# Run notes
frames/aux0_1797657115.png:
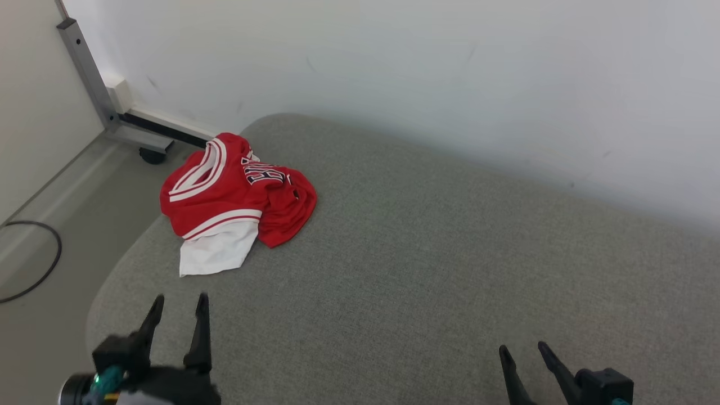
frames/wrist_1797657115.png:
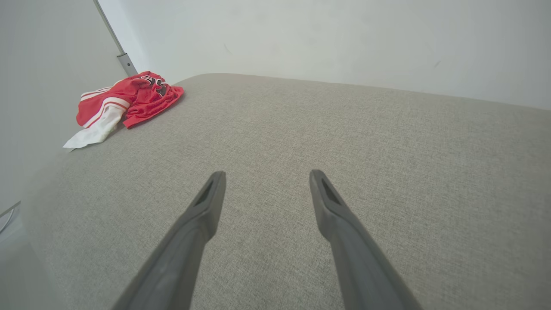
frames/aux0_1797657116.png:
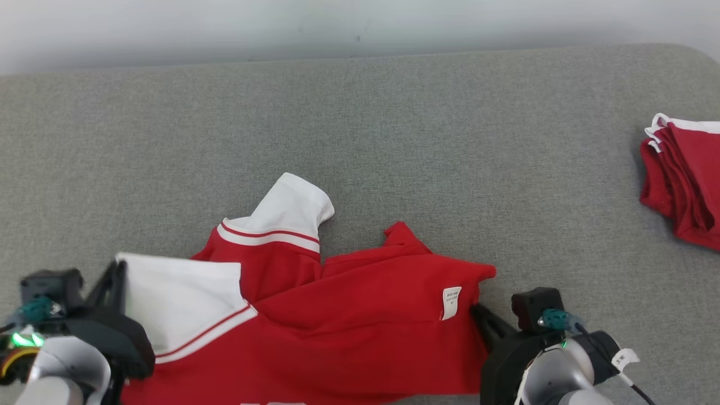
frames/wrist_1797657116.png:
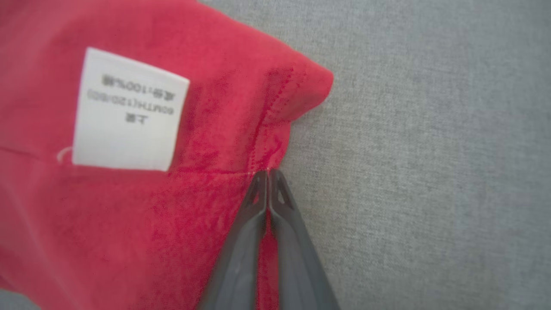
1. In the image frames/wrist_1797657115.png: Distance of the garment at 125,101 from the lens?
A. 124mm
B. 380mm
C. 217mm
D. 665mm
B
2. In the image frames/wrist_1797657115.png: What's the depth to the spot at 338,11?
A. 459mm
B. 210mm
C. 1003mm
A
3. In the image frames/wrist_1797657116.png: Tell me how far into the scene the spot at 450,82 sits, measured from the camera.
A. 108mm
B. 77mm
A
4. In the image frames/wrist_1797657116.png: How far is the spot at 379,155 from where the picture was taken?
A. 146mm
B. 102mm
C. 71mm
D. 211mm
B
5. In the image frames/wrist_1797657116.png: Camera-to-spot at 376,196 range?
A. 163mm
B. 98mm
B
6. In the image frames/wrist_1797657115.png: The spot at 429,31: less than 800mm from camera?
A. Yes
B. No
A
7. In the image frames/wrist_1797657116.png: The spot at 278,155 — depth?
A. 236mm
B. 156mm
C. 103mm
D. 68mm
C
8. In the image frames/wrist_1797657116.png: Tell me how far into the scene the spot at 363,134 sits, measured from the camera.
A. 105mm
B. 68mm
A
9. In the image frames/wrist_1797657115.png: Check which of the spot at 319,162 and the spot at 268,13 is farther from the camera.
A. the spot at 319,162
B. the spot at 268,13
B
